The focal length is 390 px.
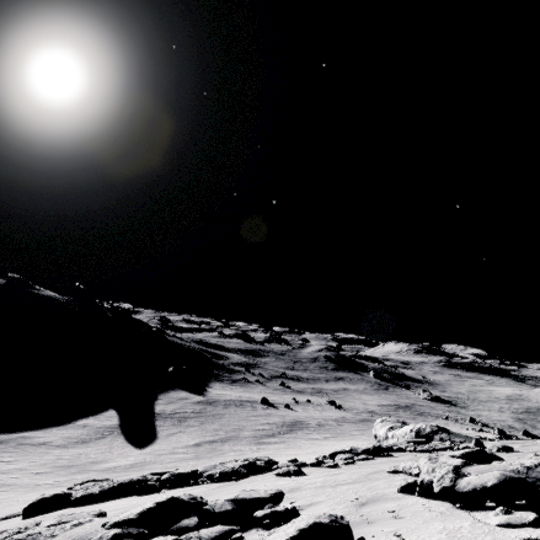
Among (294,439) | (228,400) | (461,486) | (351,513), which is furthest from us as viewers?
(228,400)

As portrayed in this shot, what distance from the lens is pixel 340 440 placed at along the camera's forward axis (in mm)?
41350

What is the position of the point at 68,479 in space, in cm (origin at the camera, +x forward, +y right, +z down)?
(2932, -1405, 1515)

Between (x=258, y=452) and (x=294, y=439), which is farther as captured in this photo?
(x=294, y=439)

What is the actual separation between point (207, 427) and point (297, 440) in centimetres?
1195

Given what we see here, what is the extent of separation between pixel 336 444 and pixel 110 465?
20476 millimetres

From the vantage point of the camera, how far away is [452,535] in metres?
4.20

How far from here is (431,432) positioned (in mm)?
25720

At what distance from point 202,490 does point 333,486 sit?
176 inches

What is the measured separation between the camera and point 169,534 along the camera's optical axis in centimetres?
601

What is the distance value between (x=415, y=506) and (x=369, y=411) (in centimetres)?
7351

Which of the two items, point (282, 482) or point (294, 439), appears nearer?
point (282, 482)

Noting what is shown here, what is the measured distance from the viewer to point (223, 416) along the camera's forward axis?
5319 cm

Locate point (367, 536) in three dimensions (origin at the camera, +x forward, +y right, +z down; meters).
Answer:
(4.69, 1.22, 3.33)

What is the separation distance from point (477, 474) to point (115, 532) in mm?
5456

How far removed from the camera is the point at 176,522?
636cm

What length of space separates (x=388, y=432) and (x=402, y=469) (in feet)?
77.7

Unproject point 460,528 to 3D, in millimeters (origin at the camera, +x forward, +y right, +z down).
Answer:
(4446, 2294, 3131)

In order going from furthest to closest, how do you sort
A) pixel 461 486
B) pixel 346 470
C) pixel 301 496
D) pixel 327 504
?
1. pixel 346 470
2. pixel 301 496
3. pixel 327 504
4. pixel 461 486

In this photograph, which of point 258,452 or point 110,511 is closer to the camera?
point 110,511

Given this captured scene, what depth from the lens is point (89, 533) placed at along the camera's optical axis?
6.08m

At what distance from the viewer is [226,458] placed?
110 ft

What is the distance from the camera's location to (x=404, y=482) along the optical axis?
22.2 feet
